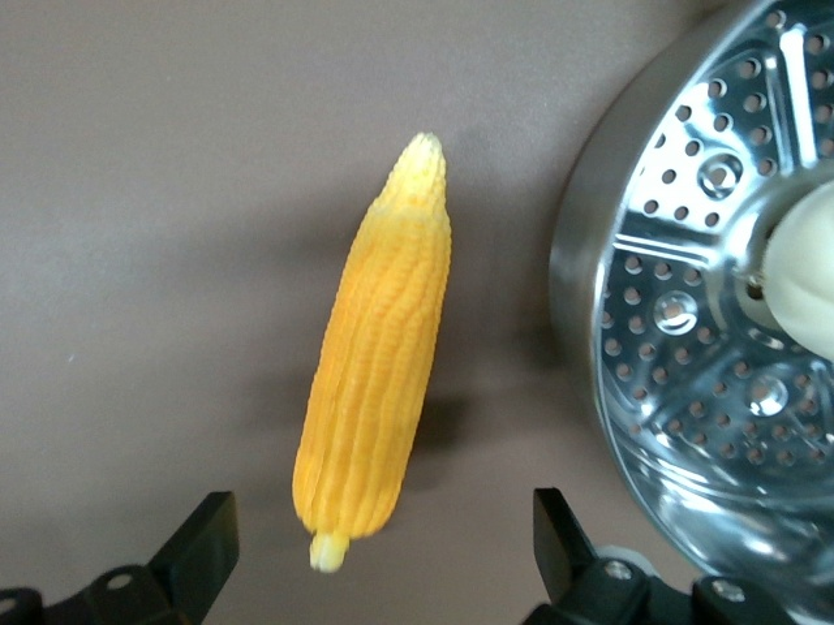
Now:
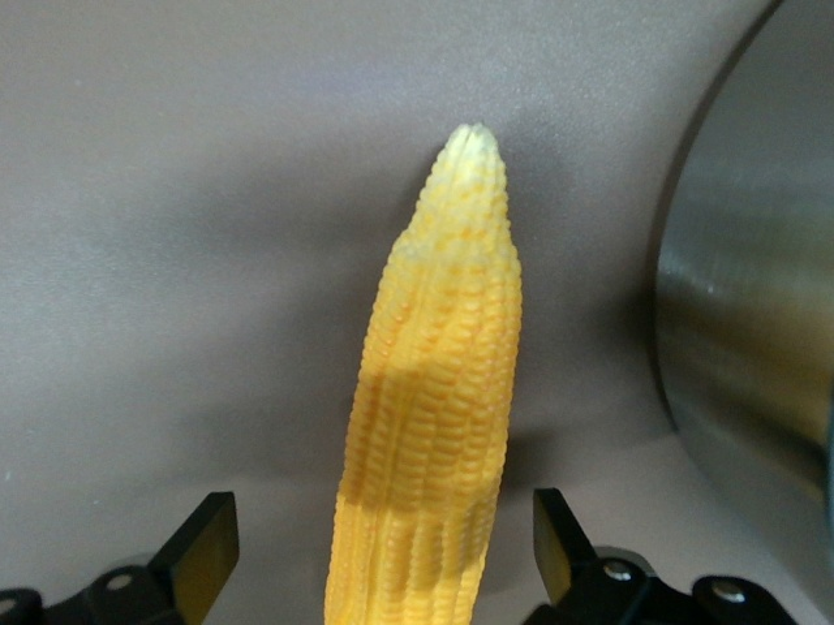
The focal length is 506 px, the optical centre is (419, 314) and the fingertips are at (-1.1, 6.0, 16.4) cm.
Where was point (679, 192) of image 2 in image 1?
[563, 203]
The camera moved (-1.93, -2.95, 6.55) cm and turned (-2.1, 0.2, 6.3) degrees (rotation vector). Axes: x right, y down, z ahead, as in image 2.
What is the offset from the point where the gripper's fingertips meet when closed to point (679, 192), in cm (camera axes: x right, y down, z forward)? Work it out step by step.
Same point in image 1: (563, 203)
Lens distortion: small
With the camera's turn undone = (563, 203) rotated by (2.1, -0.2, -6.3) degrees = (548, 168)
Parallax in x = 548 - 679 = -131 px
Pixels from centre = 548 - 419 = 129 px
Depth = (focal length · move right - pixels from centre · move ahead) / parallax = (506 · (-1.93) - 129 · 6.55) / (-131) = (-976.58 - 844.95) / (-131) = -1821.53 / (-131) = 13.9 cm
Right of the camera = (x - centre x) · depth / focal length = (679 - 419) · 13.9 / 506 = 7.1 cm
Down from the camera = (y - centre y) · depth / focal length = (192 - 314) · 13.9 / 506 = -3.4 cm
Offset = (right, down, depth) - fingertips = (7.1, -3.4, 13.9) - (-1.1, 6.0, 16.4) = (8.2, -9.4, -2.5) cm
Between the fingers? no
